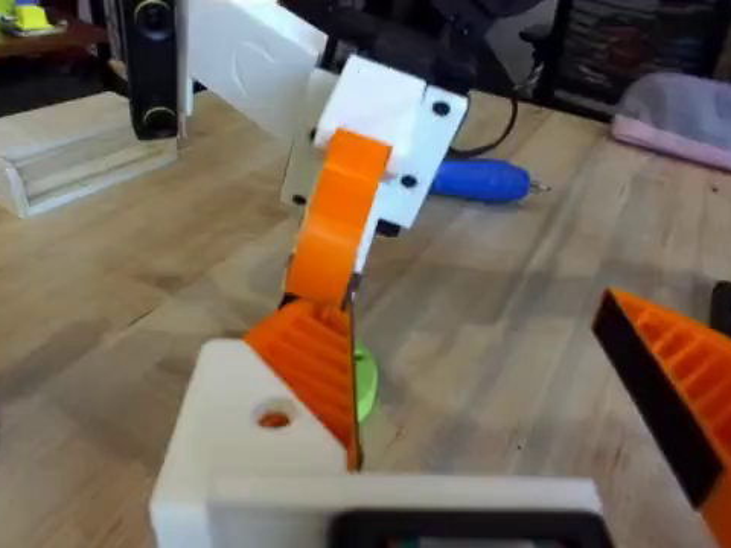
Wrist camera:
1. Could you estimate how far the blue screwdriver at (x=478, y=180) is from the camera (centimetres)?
The blue screwdriver at (x=478, y=180) sits about 61.0 cm away.
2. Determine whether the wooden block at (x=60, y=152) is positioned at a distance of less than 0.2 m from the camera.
no
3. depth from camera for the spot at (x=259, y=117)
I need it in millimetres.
I'd estimate 295 mm.
